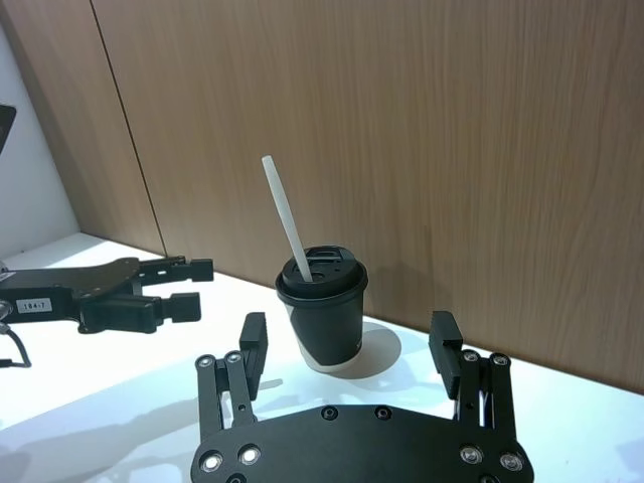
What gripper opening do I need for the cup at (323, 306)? Maybe 7.2 centimeters.
